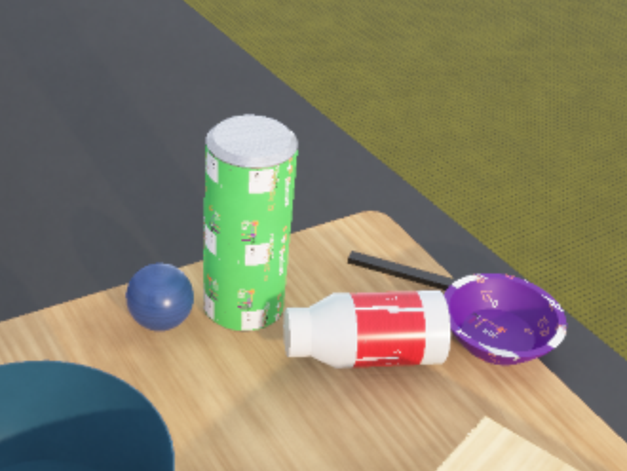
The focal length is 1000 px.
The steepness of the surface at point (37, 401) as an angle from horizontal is 77°.
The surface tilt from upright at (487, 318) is 88°.
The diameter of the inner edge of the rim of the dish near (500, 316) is 6.9 centimetres.
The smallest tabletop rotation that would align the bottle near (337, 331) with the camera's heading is 78°.
